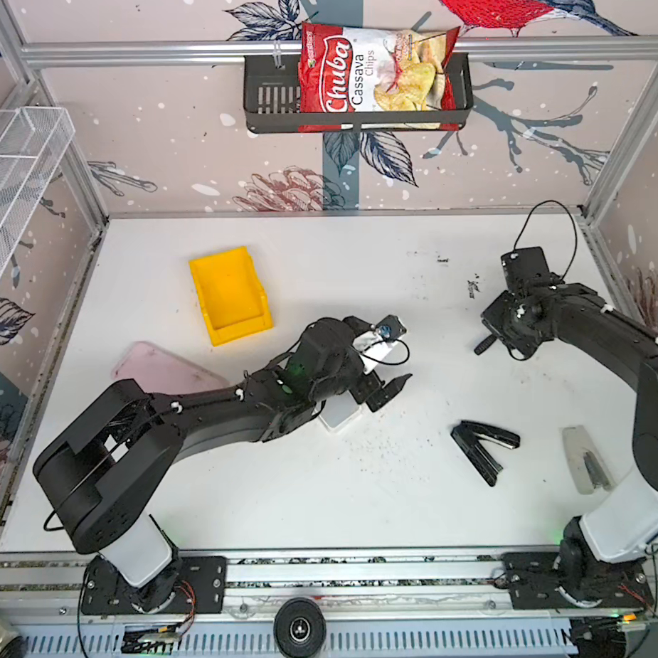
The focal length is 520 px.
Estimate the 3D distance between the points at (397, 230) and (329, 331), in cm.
62.8
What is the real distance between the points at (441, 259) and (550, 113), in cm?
37.7
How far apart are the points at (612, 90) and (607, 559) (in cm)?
83.7
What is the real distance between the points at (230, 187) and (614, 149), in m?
0.87
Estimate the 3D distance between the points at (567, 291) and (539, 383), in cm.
34.4
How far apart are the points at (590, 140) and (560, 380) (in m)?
0.53
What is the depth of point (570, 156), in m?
1.16
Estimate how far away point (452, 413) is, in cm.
93.2
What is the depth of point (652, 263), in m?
1.06
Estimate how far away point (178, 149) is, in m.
1.13
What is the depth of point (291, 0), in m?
0.91
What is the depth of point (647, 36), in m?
0.95
